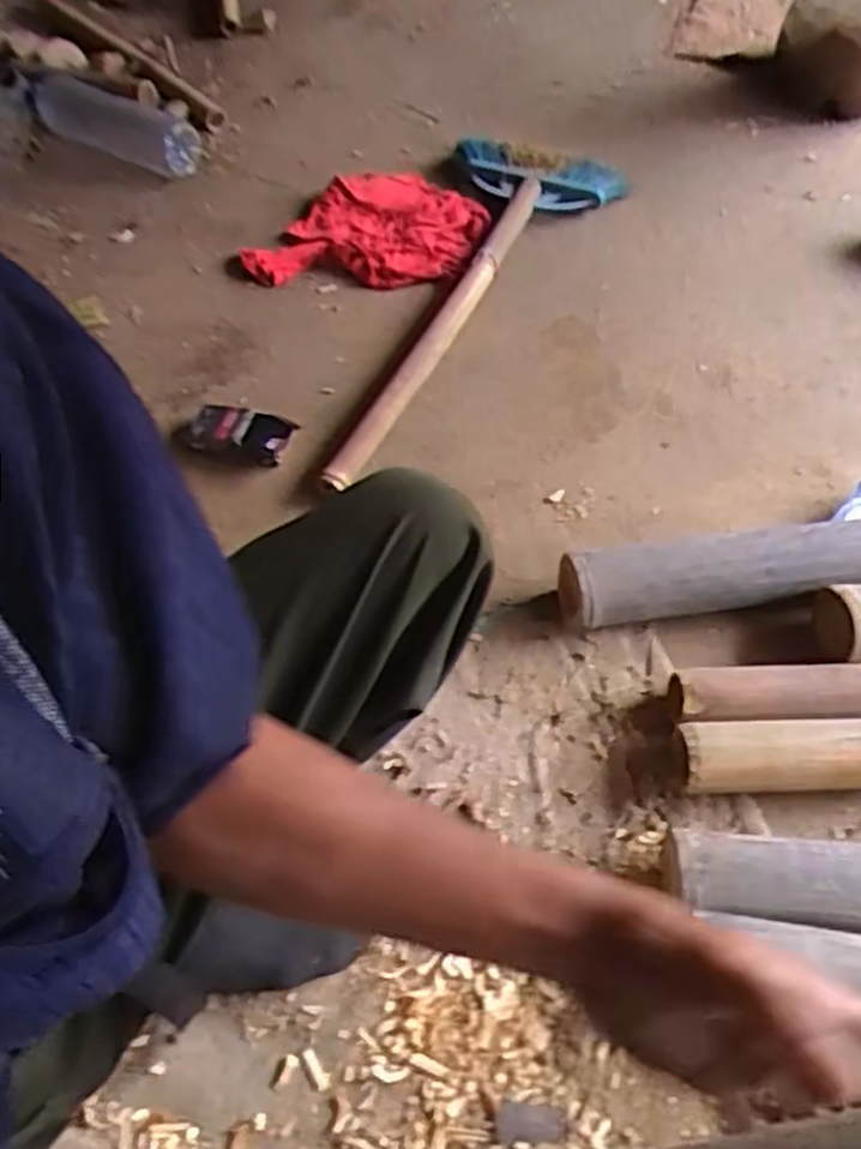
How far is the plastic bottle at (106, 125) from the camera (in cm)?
128.6
